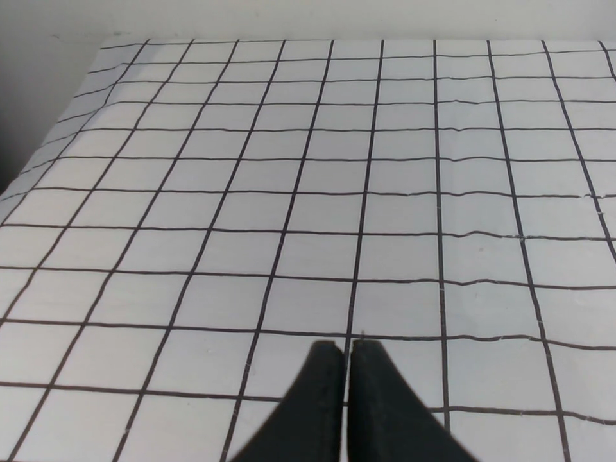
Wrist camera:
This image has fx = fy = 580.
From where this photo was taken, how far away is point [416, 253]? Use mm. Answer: Roughly 316 millimetres.
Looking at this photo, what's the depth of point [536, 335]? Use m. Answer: Depth: 0.267 metres.
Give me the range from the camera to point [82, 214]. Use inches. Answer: Its depth is about 14.4 inches.
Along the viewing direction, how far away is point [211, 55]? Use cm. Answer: About 51.9 centimetres.
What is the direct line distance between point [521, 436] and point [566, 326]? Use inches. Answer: I'd say 2.5 inches.
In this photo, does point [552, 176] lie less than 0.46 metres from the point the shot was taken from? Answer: Yes.
